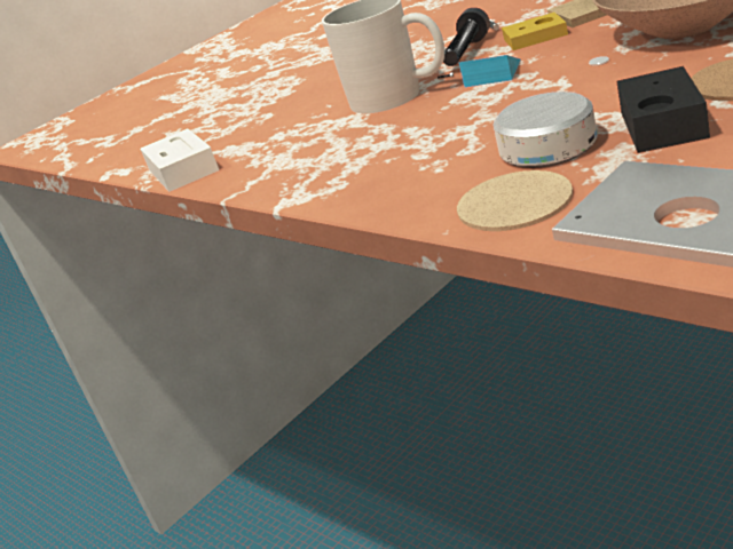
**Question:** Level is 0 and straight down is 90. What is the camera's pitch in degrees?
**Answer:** 29

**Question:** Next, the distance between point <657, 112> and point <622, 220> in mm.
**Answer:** 134

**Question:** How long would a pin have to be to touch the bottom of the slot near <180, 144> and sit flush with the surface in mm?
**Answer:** 4

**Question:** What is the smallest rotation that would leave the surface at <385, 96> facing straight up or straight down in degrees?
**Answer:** 87

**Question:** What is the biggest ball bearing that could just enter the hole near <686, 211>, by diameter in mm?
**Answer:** 44

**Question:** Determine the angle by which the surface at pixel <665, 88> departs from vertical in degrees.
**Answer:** 90

